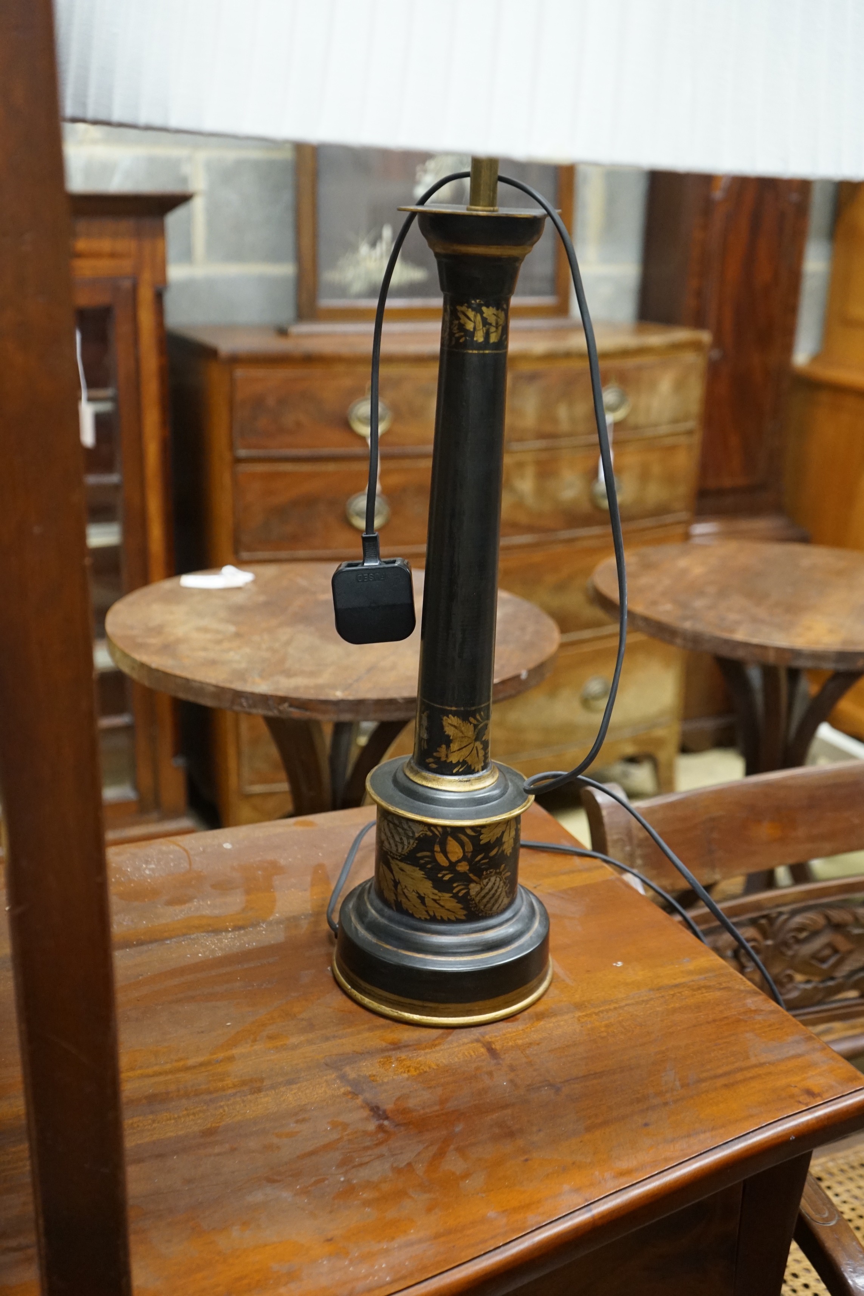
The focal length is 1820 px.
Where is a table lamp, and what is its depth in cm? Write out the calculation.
Location: (449, 780)
Opposite edges: (437, 1020), (482, 158)
Apparent size = sqrt((482 - 437)^2 + (1020 - 158)^2) = 863 px
Real size: about 49.3 cm
Depth = focal length * real size / apparent size = 1820 * 49.3 / 863 = 104.0 cm
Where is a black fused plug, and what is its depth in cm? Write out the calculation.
Location: (373, 598)
Opposite edges: (372, 533), (375, 643)
Apparent size = sqrt((375 - 372)^2 + (643 - 533)^2) = 110 px
Real size: about 6.3 cm
Depth = focal length * real size / apparent size = 1820 * 6.3 / 110 = 104.2 cm
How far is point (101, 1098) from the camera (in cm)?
80.5
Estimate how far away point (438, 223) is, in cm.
98.5
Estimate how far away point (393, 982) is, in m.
1.039
